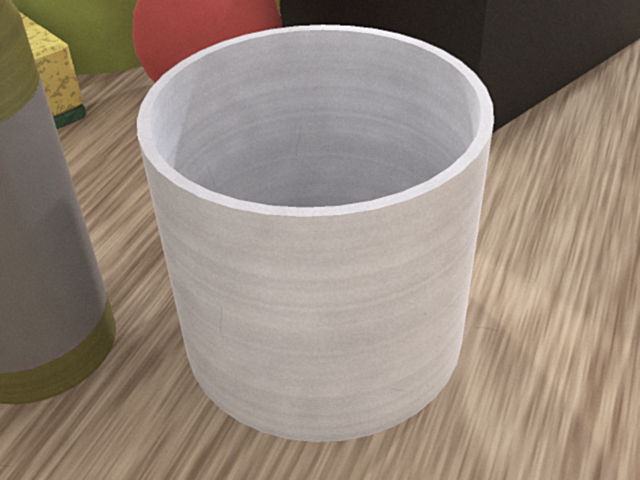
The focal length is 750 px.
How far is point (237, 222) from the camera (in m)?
0.165
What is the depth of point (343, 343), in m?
0.187
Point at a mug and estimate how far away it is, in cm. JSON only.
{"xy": [319, 278], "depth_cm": 17.2}
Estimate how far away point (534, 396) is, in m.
0.224
